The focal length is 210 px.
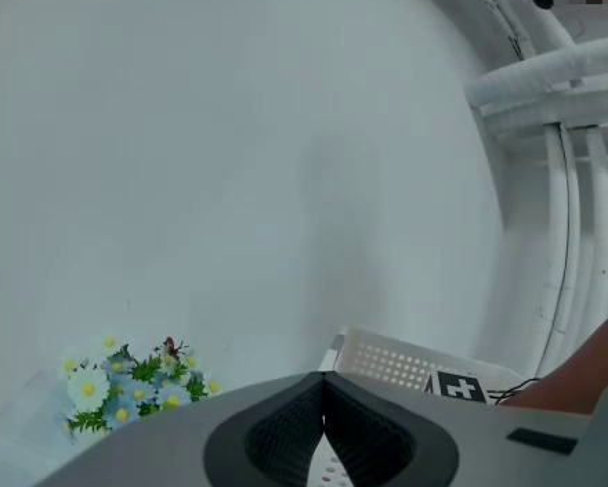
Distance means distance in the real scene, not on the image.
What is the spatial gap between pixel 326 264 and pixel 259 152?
8.78 inches

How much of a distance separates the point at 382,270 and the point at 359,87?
0.42 meters

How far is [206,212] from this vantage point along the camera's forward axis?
299 millimetres

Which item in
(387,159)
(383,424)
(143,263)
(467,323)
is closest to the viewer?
(383,424)

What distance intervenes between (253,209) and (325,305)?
20.9cm

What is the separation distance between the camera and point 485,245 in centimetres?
67.3

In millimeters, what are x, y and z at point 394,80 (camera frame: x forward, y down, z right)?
(467, -446, 230)

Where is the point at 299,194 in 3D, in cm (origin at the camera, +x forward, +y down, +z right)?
(35.6, -8.4, -0.9)

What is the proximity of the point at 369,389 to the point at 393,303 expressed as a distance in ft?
1.36

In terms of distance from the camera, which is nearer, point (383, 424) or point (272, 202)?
point (383, 424)

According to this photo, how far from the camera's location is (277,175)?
34.2 cm

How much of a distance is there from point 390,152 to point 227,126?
1.133 ft

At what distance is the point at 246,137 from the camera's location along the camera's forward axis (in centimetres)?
32.3

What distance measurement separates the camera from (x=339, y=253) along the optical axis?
0.39 metres

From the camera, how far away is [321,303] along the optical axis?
14.47 inches

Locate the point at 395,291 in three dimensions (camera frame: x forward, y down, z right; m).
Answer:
(0.446, 0.108, 0.213)

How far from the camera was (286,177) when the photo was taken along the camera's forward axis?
1.142ft

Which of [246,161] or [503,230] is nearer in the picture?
[246,161]

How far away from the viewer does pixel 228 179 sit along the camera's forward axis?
1.024ft

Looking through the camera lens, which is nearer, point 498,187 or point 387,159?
point 387,159

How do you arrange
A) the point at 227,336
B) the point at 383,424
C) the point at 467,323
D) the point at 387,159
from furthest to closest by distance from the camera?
the point at 467,323 > the point at 387,159 > the point at 227,336 > the point at 383,424

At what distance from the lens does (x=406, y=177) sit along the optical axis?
0.47 metres

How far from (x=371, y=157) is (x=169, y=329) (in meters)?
0.48
